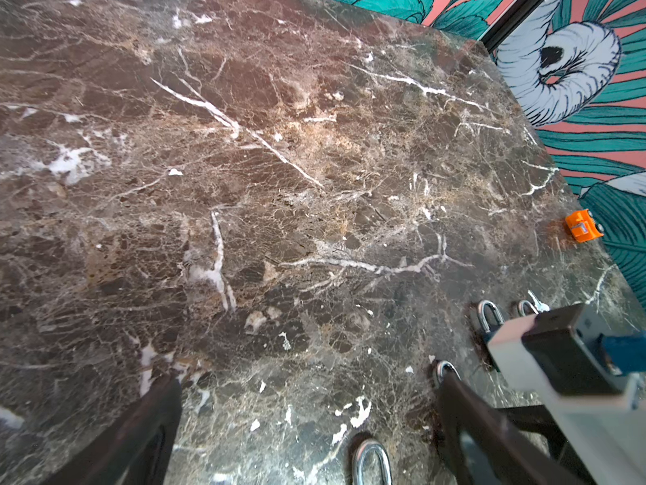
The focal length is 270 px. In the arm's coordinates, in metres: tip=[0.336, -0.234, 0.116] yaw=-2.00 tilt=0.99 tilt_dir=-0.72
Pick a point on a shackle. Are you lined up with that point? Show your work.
Shackle: pixel (371, 462)
Going straight down, the gripper lands at: (241, 385)
Error right in the image ≈ 0.096 m
Error up in the image ≈ -0.046 m
Image right, in the arm's axes = (cos(yaw), sin(yaw)) = (cos(-2.00), sin(-2.00)) = (-0.416, -0.909)
Image up, in the arm's axes = (-sin(yaw), cos(yaw)) = (0.909, -0.416)
Move = error right × image right + error up × image up = 0.096 × (-0.416, -0.909) + (-0.046) × (0.909, -0.416) = (-0.082, -0.068) m
Goal = tip + move = (0.336, -0.234) + (-0.082, -0.068) = (0.254, -0.302) m
Distance to move = √((-0.082)² + (-0.068)²) = 0.107 m
Lined up (within 0.02 m)? 0.107 ≥ 0.02, so no
